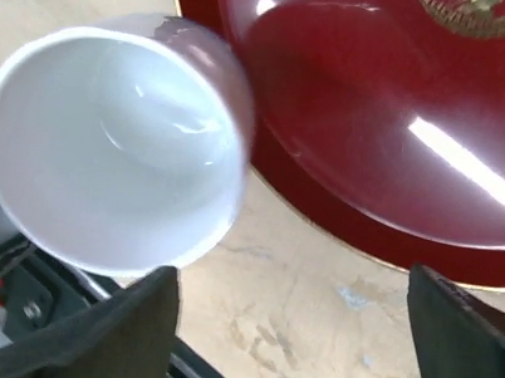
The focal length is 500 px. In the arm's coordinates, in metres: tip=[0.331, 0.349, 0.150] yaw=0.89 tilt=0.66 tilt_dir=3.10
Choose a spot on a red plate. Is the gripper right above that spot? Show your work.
Red plate: pixel (387, 94)
Going straight down, the gripper lands at: (397, 169)
Error right in the image ≈ -0.007 m
Error up in the image ≈ 0.039 m
Image right, in the arm's axes = (cos(yaw), sin(yaw)) = (cos(0.89), sin(0.89)) = (0.629, 0.777)
Image up, in the arm's axes = (-sin(yaw), cos(yaw)) = (-0.777, 0.629)
Move = error right × image right + error up × image up = -0.007 × (0.629, 0.777) + 0.039 × (-0.777, 0.629) = (-0.035, 0.019) m
New position = tip + move = (0.331, 0.349) + (-0.035, 0.019) = (0.296, 0.368) m
Distance to move = √((-0.035)² + 0.019²) = 0.040 m
Lined up (within 0.02 m)? 0.040 ≥ 0.02, so no
